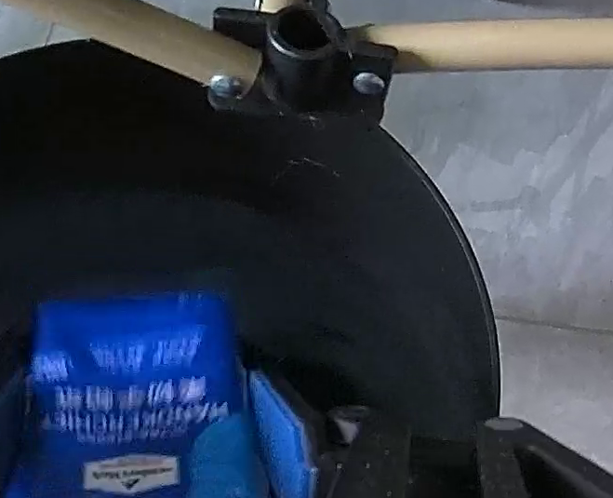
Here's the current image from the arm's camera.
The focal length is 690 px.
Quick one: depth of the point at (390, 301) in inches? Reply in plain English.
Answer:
The range from the camera to the point at (390, 301) is 9.6 inches.
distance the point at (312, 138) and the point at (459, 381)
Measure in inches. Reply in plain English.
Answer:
Between the point at (312, 138) and the point at (459, 381), the distance is 3.8 inches.
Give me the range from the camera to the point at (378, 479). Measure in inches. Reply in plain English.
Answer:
Seen from the camera, the point at (378, 479) lies at a depth of 3.2 inches.
